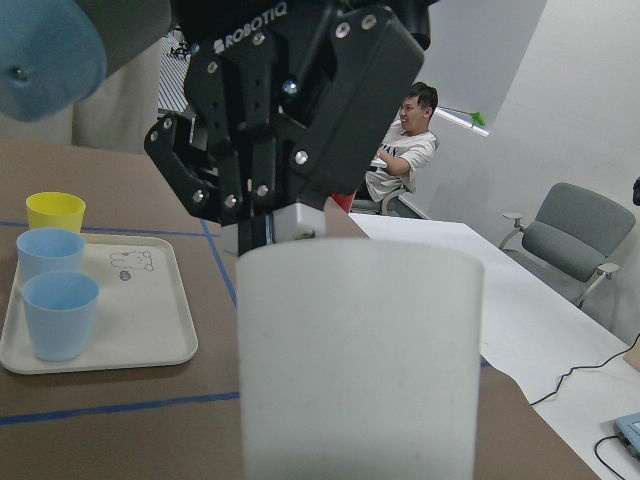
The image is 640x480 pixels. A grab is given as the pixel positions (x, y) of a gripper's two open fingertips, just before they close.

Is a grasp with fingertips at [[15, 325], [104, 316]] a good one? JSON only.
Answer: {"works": true}

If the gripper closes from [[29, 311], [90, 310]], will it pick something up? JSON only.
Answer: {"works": false, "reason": "too_narrow"}

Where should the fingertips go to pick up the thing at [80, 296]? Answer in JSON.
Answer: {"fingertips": [[14, 311], [103, 309]]}

